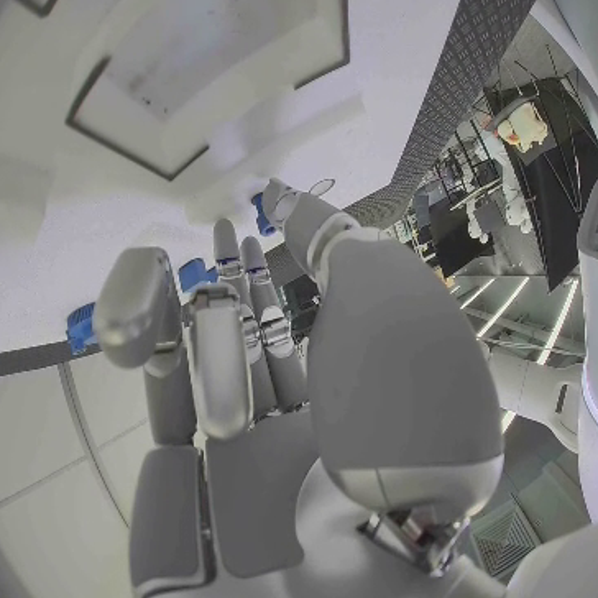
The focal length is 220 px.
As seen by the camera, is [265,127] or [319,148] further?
[319,148]

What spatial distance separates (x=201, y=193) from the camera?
108 mm

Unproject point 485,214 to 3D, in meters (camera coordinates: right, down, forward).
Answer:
(1.970, -0.694, 1.744)

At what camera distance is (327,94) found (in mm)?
80

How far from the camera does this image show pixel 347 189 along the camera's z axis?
0.651 ft

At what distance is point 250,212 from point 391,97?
111 mm

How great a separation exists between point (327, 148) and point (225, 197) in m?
0.066

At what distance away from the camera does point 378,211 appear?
37.0 centimetres

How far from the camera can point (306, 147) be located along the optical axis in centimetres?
10.9

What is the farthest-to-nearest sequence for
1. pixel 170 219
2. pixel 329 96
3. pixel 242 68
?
pixel 170 219 > pixel 329 96 > pixel 242 68

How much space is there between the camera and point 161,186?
90mm

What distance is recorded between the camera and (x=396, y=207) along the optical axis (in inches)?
16.53

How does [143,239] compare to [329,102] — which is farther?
[143,239]

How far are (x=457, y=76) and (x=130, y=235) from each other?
8.78 inches

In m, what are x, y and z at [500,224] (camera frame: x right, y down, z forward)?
(2.098, -0.596, 1.650)

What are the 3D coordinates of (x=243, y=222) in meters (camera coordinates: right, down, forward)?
(-0.042, -0.046, 0.162)

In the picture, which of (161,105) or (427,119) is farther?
(427,119)

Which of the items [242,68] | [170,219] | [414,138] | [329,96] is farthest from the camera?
[414,138]

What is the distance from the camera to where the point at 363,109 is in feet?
0.330

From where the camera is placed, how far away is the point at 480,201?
1.804m

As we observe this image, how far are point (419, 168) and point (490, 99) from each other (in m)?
1.704

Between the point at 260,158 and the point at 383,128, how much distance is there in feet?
0.295

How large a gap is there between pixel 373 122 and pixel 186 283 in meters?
0.169
